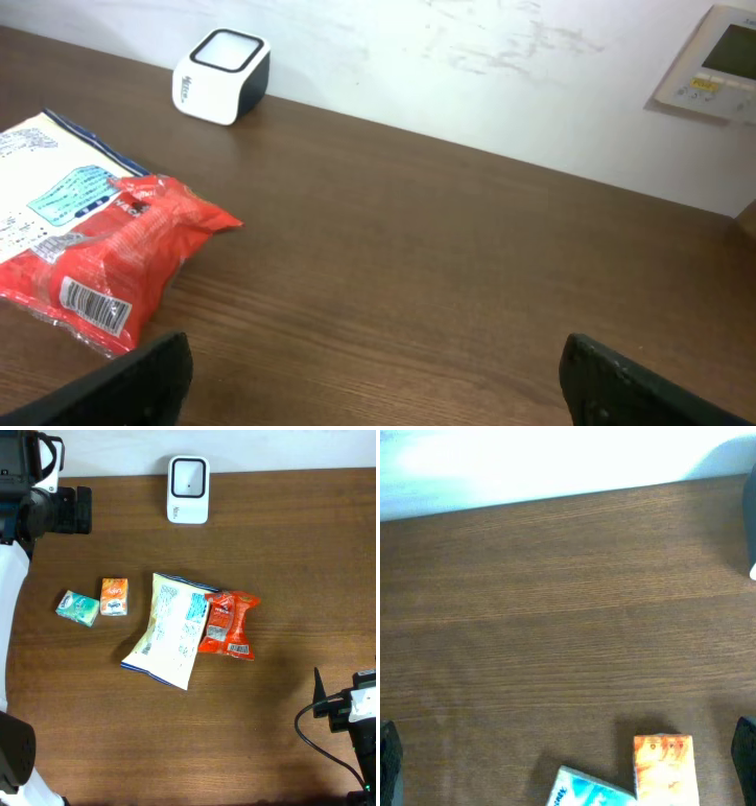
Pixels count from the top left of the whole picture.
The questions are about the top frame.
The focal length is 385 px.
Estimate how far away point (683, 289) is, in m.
0.43
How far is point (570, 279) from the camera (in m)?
0.40
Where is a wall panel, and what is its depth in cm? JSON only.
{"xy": [712, 59], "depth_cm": 49.7}
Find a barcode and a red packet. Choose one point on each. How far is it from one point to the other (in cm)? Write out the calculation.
Barcode: pixel (96, 304), depth: about 22.7 cm
Red packet: pixel (112, 256), depth: about 23.2 cm
Difference in the image plane: about 2.9 cm
Depth difference = 23.2 - 22.7 = 0.5 cm
Distance = sqrt(difference in the image plane^2 + depth difference^2) = sqrt(2.9^2 + 0.5^2) = 2.9 cm
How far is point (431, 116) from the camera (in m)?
0.60
